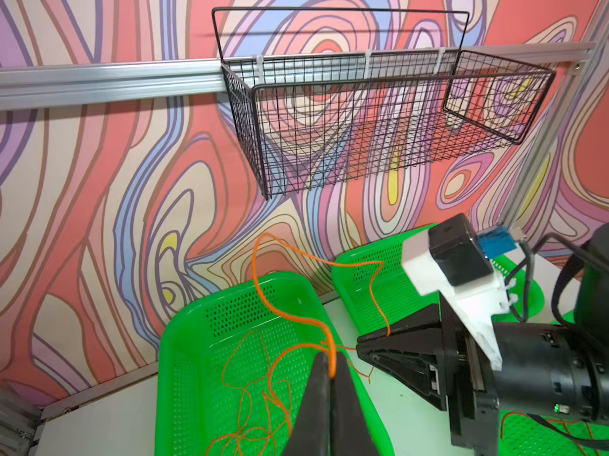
please estimate depth for the spot at pixel x=192, y=87
A) 298 millimeters
B) 843 millimeters
C) 178 millimeters
D) 502 millimeters
A

How far away does the spot at pixel x=444, y=102 sit from the point where this was shot?
A) 449 millimeters
B) 211 millimeters
C) 99 millimeters
A

how far apart the spot at pixel x=420, y=27 and the spot at pixel x=526, y=429
A) 625 millimeters
B) 158 millimeters
C) 314 millimeters
D) 1244 millimeters
A

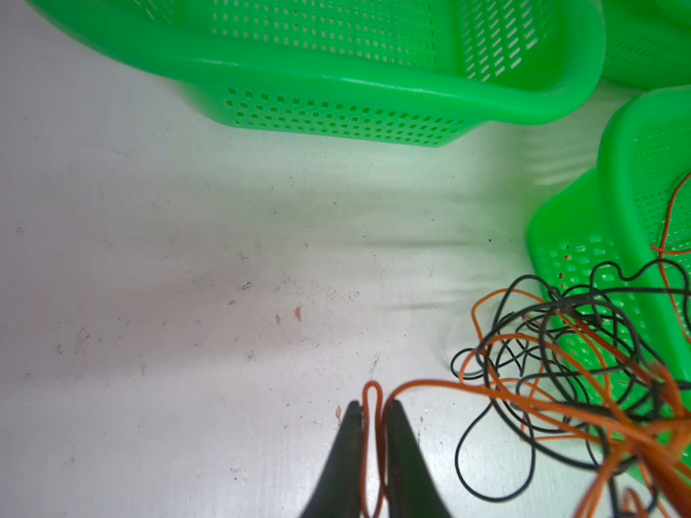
please estimate depth for the spot at pixel x=438, y=267
A) 148 millimeters
B) 210 millimeters
C) 105 millimeters
B

How far away does the tray @ x=553, y=219 sit from the point where this was shot?
A) 314 millimeters
B) 192 millimeters
B

how far apart the spot at pixel x=476, y=101 and the tray @ x=553, y=219
A) 302 millimeters
B) 192 millimeters
C) 123 millimeters
C

